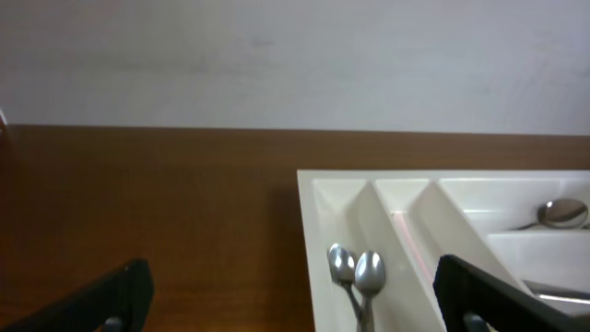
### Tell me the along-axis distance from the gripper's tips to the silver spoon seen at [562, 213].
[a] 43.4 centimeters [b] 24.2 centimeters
[b]

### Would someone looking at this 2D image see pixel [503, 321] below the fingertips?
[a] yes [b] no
[a]

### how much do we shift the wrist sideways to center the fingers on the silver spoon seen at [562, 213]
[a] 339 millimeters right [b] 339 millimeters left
[a]

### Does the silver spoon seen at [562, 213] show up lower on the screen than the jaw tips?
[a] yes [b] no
[b]

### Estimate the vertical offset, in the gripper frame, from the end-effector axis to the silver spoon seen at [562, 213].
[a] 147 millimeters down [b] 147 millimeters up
[a]

